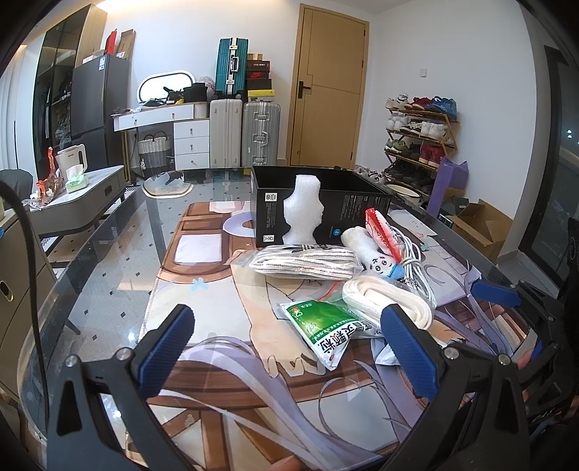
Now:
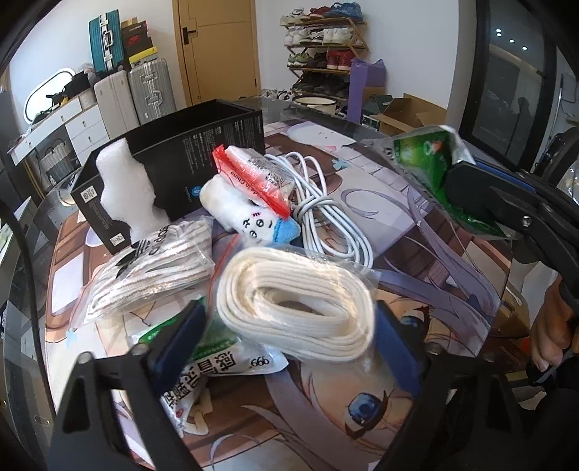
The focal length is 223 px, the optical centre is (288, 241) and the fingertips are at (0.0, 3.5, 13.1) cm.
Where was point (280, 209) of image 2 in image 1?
[397, 257]
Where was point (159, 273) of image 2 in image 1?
[323, 262]
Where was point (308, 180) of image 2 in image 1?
[412, 247]
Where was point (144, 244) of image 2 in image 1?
[308, 246]
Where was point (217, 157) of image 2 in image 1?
[368, 214]
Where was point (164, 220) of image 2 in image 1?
[314, 240]
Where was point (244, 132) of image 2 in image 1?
[378, 205]
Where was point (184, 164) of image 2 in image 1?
[338, 211]
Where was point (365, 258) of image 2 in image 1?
[435, 302]
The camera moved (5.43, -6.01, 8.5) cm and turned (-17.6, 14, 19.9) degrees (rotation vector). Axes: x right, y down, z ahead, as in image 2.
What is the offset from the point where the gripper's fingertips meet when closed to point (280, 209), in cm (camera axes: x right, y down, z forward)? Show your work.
Same point in image 1: (397, 257)
Lens distortion: too large to triangulate
Estimated depth ≈ 13.6 cm
Right of the camera = (x - centre x) × depth / focal length = (280 - 288) × 13.6 / 223 = -0.5 cm
Down from the camera = (y - centre y) × depth / focal length = (209 - 241) × 13.6 / 223 = -2.0 cm
Offset = (right, down, depth) - fingertips = (-0.5, -2.0, 13.6) - (0.0, 3.5, 13.1) = (-0.5, -5.5, 0.5) cm
Between the fingers? no
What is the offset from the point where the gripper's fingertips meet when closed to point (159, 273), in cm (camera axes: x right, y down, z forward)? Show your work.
Same point in image 1: (323, 262)
Lens distortion: too large to triangulate
Estimated depth ≈ 11.4 cm
Right of the camera ≈ -7.6 cm
Down from the camera ≈ 1.9 cm
Offset = (right, down, depth) - fingertips = (-7.6, 1.9, 11.4) - (0.0, 3.5, 13.1) = (-7.6, -1.6, -1.7) cm
Between the fingers? no
